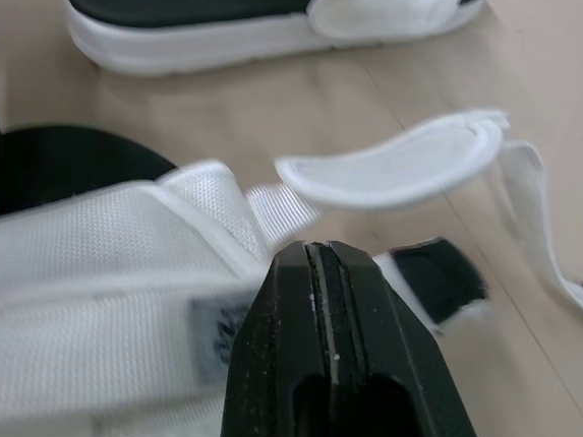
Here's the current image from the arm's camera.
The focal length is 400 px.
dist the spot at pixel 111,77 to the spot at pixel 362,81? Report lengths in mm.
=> Around 130mm
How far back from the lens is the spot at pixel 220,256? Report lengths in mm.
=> Around 104mm
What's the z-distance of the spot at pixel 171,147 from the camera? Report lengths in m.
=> Around 0.178m
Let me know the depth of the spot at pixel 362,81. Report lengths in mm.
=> Around 216mm
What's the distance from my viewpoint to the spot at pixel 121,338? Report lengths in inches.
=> Around 3.1in
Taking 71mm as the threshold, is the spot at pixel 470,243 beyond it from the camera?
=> Yes
